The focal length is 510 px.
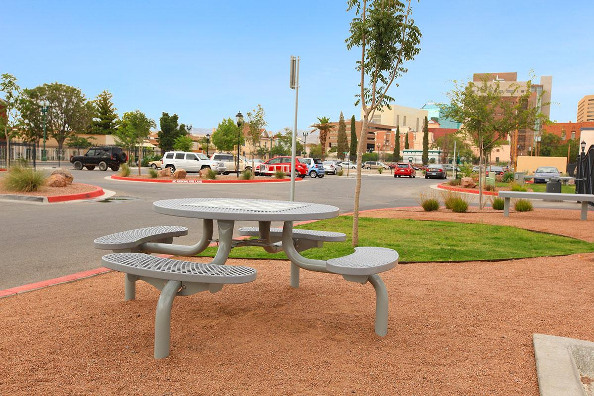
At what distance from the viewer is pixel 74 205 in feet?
43.1

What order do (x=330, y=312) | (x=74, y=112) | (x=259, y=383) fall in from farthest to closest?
1. (x=74, y=112)
2. (x=330, y=312)
3. (x=259, y=383)

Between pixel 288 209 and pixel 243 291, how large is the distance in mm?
1162

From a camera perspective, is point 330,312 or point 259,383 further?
point 330,312

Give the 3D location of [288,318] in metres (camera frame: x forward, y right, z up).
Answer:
(4.11, -0.07, -0.97)

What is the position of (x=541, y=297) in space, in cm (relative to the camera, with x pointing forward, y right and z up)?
(486, 233, -95)

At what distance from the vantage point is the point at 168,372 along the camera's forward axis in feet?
9.93

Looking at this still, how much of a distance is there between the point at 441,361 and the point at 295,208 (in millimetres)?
1759

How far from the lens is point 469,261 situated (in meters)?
6.64

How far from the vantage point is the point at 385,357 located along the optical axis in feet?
11.0

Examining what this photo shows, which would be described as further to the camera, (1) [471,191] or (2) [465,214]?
(1) [471,191]

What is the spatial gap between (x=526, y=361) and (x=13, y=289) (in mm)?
4483

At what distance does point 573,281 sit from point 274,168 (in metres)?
29.2

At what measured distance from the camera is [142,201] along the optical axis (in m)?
15.0

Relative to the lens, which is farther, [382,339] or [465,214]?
[465,214]

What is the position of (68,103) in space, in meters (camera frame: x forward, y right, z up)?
(74.69, -33.58, 13.93)

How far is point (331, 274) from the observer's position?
5797 millimetres

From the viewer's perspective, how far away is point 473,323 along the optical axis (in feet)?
13.4

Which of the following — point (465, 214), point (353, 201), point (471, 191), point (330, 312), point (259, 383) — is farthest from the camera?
point (471, 191)

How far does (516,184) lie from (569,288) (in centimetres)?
2002

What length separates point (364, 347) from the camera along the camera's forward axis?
3529 mm

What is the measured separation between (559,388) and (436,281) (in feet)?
8.69

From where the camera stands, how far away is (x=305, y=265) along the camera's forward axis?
4.02m
